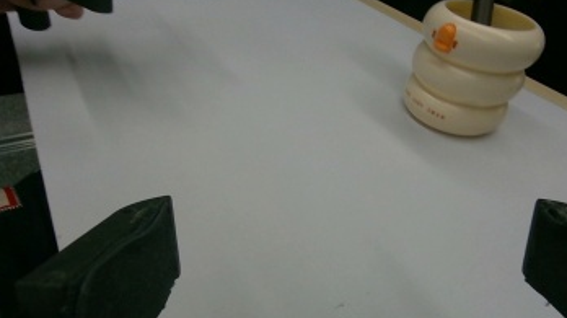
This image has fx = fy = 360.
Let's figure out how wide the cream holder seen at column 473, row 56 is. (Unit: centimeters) 9.6 cm.
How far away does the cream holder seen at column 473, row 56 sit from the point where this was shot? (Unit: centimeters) 28.2 cm.
